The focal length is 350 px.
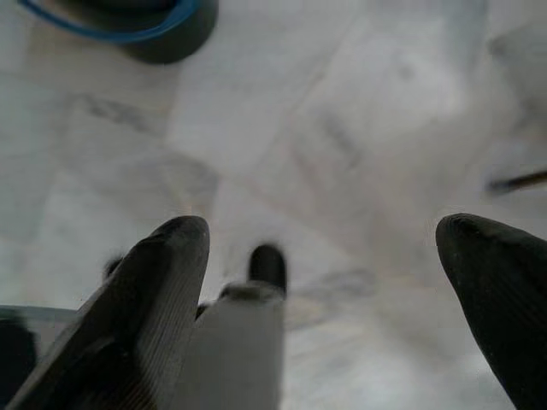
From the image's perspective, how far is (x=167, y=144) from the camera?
25.84 inches

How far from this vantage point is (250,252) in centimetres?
63.9

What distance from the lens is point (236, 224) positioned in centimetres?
64.2

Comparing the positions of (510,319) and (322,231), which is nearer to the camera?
(510,319)

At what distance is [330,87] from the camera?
24.99 inches

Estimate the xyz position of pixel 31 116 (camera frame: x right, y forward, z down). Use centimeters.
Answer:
(-53.6, 76.8, -19.5)

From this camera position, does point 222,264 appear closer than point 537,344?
No

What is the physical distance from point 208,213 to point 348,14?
1.472 ft

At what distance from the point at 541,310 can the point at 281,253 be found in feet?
1.90

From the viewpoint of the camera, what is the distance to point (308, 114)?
2.088 ft

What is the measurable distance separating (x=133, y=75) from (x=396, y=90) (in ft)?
1.68

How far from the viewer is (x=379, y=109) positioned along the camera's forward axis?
630 millimetres

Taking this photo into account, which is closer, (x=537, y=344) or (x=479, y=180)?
(x=537, y=344)

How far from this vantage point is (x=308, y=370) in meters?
0.63

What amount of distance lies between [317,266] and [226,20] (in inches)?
19.30

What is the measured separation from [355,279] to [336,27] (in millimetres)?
463

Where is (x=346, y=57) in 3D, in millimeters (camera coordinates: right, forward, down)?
(137, 633, -269)

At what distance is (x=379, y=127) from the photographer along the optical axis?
24.78 inches

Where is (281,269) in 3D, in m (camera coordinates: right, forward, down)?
(0.017, 0.619, 0.117)

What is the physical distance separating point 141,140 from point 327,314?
18.90 inches

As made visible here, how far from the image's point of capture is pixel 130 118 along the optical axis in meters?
0.68
